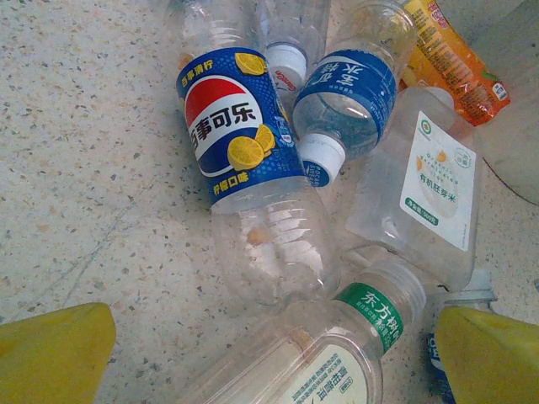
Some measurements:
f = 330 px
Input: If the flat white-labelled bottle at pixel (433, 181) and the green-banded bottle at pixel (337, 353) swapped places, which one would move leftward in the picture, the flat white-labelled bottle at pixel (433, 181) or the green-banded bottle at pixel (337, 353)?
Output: The flat white-labelled bottle.
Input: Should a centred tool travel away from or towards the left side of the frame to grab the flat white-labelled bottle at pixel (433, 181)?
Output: Away from.
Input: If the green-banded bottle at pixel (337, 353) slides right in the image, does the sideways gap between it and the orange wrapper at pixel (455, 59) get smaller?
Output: Yes.
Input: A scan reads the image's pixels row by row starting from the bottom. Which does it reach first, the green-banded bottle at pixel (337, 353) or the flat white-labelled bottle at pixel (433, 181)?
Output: The green-banded bottle.
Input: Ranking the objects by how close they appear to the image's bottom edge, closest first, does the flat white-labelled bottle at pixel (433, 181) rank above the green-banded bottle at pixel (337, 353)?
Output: No.
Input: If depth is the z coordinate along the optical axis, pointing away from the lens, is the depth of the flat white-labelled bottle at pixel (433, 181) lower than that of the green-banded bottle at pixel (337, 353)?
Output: No.
